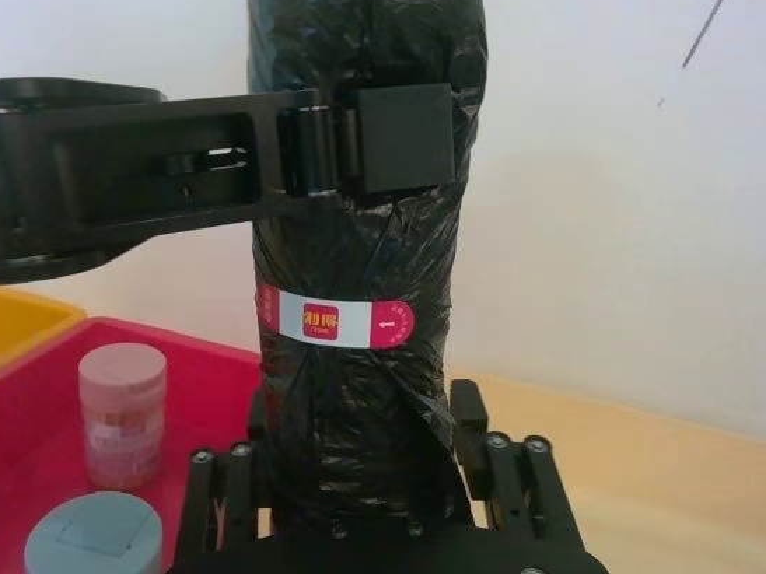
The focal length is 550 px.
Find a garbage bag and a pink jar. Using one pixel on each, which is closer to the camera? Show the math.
Garbage bag: pixel (346, 18), depth ≈ 8.5 cm
Pink jar: pixel (125, 374), depth ≈ 32.1 cm
Compare the depths: 8.5 < 32.1
Closer to the camera: garbage bag
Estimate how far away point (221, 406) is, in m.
0.40
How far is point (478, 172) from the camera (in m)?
0.41
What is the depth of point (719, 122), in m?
0.36
